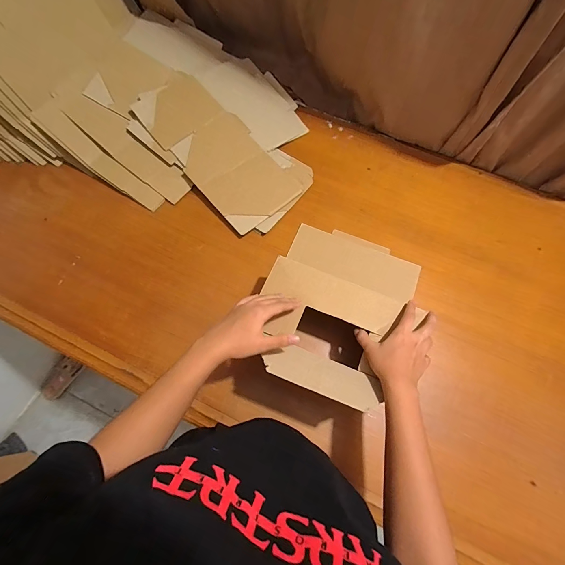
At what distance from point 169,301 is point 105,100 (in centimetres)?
47.7

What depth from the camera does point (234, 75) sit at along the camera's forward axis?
0.760 metres

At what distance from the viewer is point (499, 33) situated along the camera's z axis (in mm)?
500

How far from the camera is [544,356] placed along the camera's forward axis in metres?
0.589

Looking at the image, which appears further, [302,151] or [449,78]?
[302,151]

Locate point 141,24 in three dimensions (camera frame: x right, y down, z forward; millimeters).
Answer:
(-341, -624, 765)

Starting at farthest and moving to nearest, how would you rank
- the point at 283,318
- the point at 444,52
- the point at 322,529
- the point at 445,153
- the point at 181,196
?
the point at 445,153
the point at 181,196
the point at 444,52
the point at 283,318
the point at 322,529

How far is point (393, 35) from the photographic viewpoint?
568 mm

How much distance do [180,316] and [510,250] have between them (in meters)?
0.700

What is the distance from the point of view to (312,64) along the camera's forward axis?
0.818 m

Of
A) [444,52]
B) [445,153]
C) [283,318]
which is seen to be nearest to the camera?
[283,318]

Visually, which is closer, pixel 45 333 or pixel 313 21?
pixel 45 333

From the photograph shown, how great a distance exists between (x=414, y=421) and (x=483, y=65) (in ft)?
1.971

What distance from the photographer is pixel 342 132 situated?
0.789 meters

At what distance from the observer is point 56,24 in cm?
65.9

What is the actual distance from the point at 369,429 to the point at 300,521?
0.358 m

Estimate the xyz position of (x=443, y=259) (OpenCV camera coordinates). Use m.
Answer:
(0.339, -0.049, 0.665)

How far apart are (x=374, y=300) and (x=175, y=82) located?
2.202ft

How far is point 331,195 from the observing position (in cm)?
71.3

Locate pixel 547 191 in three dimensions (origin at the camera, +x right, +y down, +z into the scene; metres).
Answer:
(0.609, -0.209, 0.727)

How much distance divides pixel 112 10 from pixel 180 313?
716mm

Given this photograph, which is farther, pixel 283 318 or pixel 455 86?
pixel 455 86

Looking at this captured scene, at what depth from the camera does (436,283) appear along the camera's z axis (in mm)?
646
